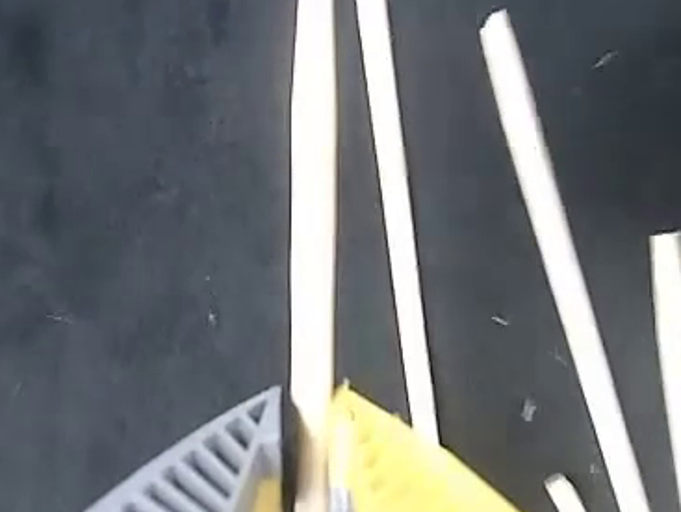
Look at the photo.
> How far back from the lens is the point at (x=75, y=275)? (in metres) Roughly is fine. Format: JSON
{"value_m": 0.20}
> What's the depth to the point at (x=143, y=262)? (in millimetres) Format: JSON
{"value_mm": 195}
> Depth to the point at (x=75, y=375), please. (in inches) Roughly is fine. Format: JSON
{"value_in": 8}
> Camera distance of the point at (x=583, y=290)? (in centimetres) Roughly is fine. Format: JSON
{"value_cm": 19}
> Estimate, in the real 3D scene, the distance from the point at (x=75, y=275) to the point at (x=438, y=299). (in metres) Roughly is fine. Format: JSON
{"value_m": 0.08}
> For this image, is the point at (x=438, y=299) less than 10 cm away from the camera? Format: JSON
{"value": false}
